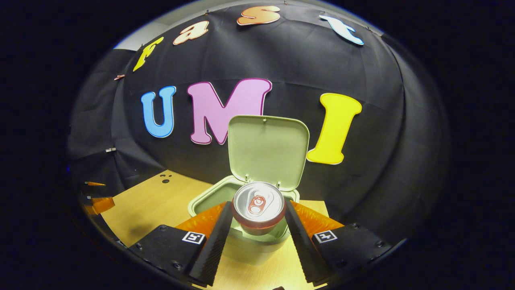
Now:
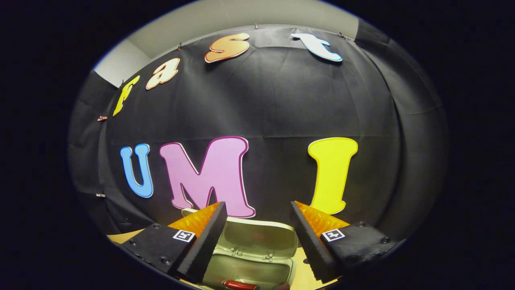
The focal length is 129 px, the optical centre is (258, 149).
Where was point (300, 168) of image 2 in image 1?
[312, 111]
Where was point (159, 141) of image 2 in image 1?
[187, 82]
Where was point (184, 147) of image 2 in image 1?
[213, 85]
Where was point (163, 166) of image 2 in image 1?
[188, 103]
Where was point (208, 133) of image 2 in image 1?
[237, 76]
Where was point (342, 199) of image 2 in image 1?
[342, 151]
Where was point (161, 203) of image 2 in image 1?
[176, 144]
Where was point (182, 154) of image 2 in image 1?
[211, 91]
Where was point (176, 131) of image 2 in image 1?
[205, 74]
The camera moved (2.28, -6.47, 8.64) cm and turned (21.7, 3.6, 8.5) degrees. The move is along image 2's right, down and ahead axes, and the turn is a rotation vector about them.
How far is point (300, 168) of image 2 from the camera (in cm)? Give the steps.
In image 1: (312, 111)
Lens distortion: too large to triangulate
Estimated depth ≈ 32.6 cm
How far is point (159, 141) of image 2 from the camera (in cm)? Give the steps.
In image 1: (187, 82)
Lens distortion: too large to triangulate
Estimated depth ≈ 39.1 cm
